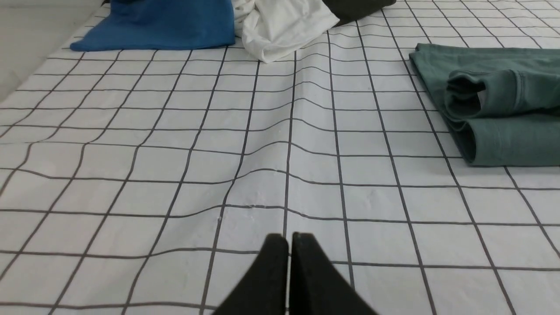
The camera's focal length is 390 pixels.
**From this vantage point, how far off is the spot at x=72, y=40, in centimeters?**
About 56.5 centimeters.

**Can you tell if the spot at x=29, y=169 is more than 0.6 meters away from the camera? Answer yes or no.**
No.

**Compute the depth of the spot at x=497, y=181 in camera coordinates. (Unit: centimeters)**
About 32.9 centimeters.

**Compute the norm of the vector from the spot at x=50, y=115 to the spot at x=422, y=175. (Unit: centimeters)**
About 37.1 centimeters.

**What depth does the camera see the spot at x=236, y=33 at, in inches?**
About 22.1 inches.

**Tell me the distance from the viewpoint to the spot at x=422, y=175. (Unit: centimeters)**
About 33.5 centimeters.

